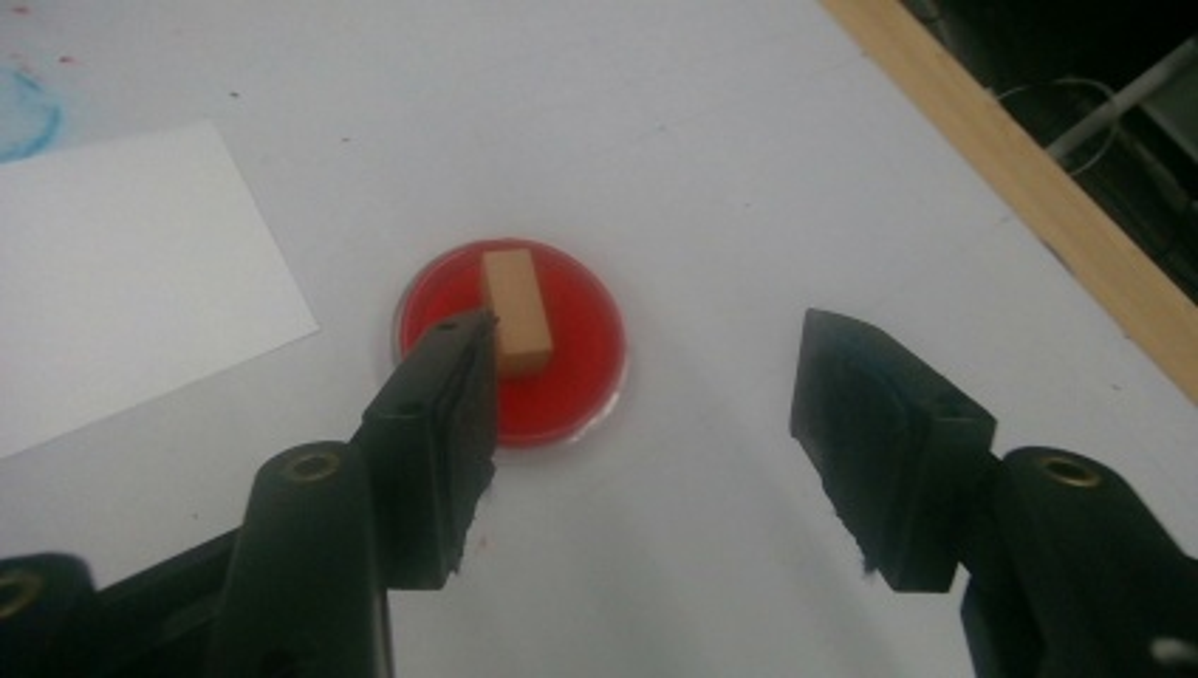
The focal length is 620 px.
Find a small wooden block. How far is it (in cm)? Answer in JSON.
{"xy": [509, 272], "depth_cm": 19.0}
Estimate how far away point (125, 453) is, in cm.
17.7
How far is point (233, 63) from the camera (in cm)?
24.2
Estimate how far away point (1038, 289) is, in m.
0.300
